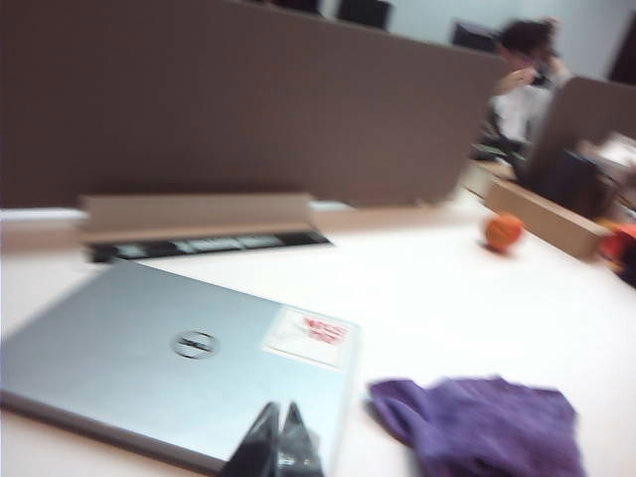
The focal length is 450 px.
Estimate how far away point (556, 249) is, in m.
0.973
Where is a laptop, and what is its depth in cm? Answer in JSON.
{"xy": [155, 362], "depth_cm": 43.3}
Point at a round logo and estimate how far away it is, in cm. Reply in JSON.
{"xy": [195, 345], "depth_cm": 46.5}
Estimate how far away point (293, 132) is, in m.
0.785
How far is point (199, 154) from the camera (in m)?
0.726
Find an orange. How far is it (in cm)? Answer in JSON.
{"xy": [504, 229], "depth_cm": 87.0}
